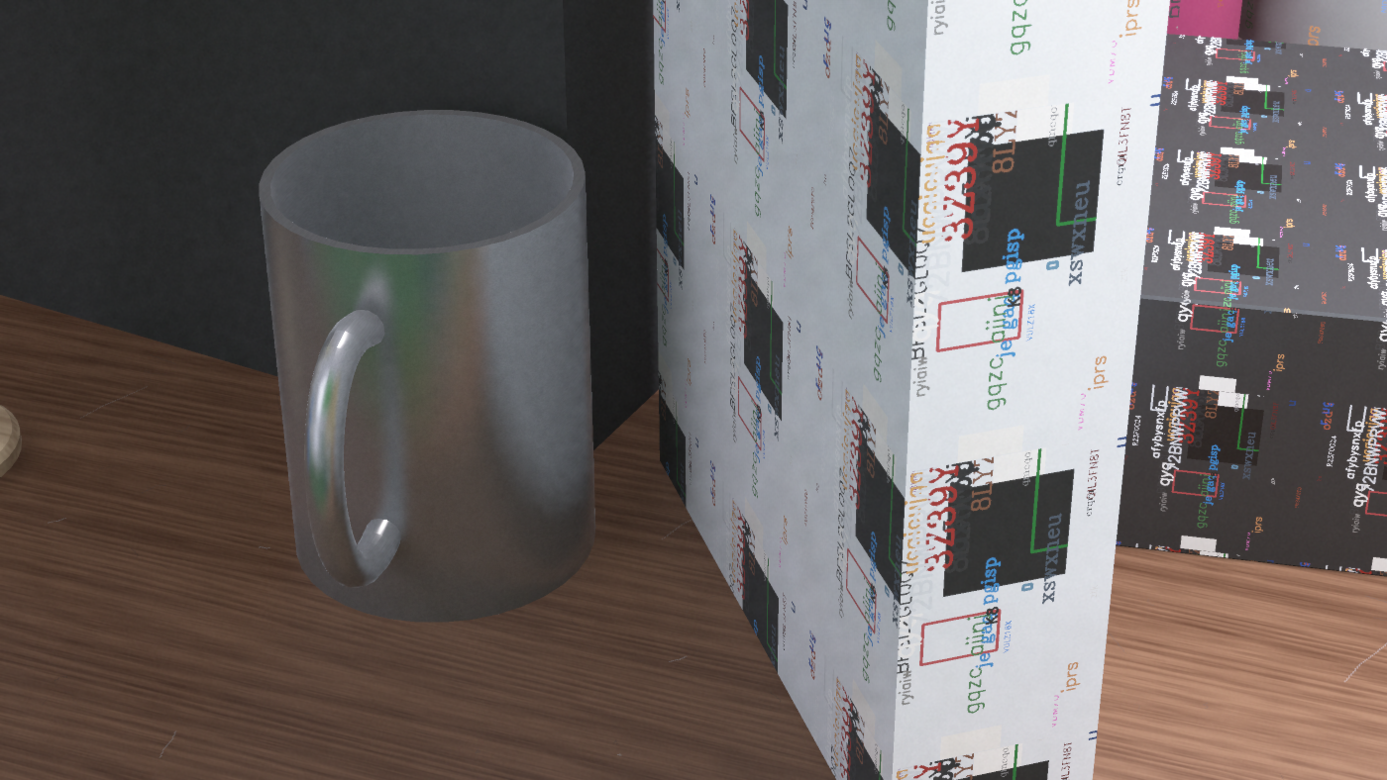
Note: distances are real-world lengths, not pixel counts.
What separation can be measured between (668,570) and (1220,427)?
15.7 cm

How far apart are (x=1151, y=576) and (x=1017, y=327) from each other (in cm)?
19.5

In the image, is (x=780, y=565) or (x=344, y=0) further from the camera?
(x=344, y=0)

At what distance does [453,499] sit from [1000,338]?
0.19 metres

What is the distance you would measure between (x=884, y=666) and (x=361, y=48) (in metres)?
0.26

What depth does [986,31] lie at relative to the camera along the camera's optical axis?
49.3 centimetres

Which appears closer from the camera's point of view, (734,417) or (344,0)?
(734,417)

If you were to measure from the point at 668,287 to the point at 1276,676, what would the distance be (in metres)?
0.20

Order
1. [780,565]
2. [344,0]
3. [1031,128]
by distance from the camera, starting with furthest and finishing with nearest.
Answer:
[344,0]
[780,565]
[1031,128]

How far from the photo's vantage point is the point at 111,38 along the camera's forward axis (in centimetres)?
76.6

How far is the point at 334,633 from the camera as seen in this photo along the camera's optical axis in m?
0.68

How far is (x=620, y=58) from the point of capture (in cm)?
71.6

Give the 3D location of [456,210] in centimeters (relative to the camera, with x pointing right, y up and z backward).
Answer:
(-6.7, 5.1, -71.5)

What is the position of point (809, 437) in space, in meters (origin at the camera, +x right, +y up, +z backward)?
(0.028, -0.011, -0.605)

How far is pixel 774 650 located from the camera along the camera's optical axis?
26.22 inches

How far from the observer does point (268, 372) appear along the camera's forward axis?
80.1 centimetres

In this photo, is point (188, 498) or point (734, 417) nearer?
point (734, 417)

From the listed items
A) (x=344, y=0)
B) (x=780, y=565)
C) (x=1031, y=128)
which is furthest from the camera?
(x=344, y=0)

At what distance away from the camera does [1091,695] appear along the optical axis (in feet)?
1.94

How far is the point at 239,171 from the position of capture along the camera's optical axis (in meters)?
0.77

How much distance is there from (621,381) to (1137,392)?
16.3cm

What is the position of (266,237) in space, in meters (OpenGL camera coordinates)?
(-0.111, 0.040, -0.658)

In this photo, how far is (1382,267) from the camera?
688 millimetres
